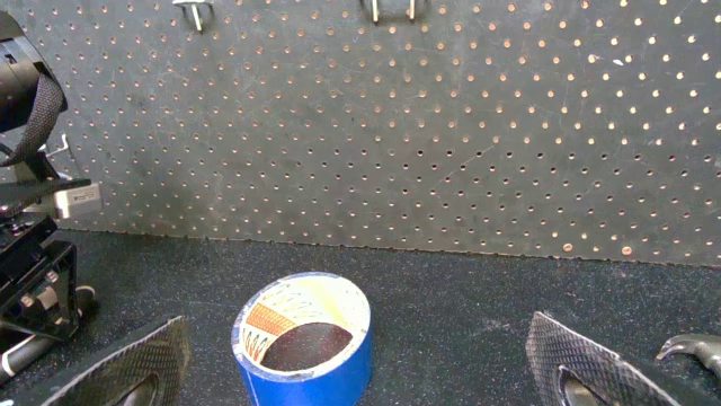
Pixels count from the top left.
- find the forward offset of the tape roll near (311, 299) from the fingertips along the gripper's pointing direction
Roughly is fine.
- 0.14 m.
- does the gripper need to shift left to line up with the pegboard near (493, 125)
Reply YES or NO.
- NO.
- To center the gripper on the tape roll, go left or right?
- Left.
- How far off is the pegboard from whoever took this picture? Roughly is fine.
- 0.31 m.
